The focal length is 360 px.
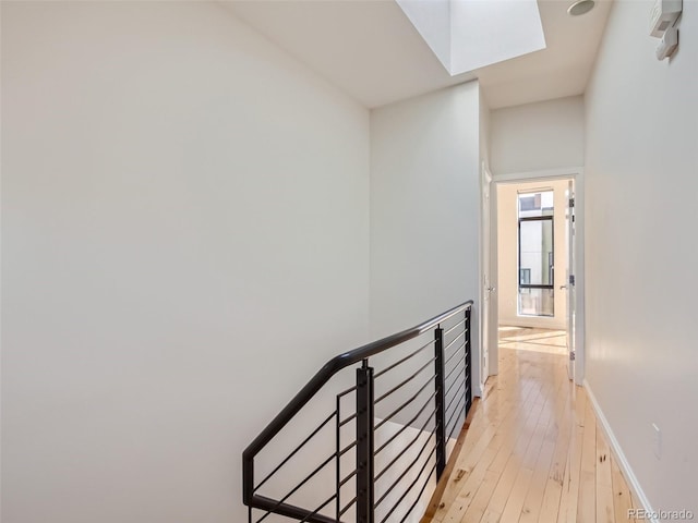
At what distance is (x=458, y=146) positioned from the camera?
3.36 m

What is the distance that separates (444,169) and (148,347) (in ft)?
9.22

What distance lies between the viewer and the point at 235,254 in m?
2.43

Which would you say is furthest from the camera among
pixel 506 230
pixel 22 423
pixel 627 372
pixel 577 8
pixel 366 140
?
pixel 506 230

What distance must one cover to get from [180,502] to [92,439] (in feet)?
2.28

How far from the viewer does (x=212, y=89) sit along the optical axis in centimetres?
228

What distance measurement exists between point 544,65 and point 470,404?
3.00 meters

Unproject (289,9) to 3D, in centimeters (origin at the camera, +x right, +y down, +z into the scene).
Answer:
(-39, -164, 237)

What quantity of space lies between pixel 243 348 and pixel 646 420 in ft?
7.47

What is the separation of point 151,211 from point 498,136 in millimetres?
3640

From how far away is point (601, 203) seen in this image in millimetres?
2777

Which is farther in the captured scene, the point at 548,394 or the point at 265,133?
the point at 548,394

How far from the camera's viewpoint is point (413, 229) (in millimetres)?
3623

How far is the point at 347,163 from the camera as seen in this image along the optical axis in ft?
11.8

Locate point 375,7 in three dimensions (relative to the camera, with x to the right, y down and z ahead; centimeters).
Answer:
(17, -166, 237)

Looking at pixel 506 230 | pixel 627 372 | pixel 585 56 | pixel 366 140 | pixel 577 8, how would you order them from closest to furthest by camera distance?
1. pixel 627 372
2. pixel 577 8
3. pixel 585 56
4. pixel 366 140
5. pixel 506 230

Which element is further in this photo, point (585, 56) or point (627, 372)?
point (585, 56)

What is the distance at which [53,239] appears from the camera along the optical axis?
1611 millimetres

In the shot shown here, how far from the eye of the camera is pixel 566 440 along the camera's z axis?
2512 mm

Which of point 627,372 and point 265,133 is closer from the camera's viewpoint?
point 627,372

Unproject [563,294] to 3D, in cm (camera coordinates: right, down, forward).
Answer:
(378, 59, 641)

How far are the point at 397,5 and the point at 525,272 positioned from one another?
5.84 metres

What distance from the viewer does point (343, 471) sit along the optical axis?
358cm
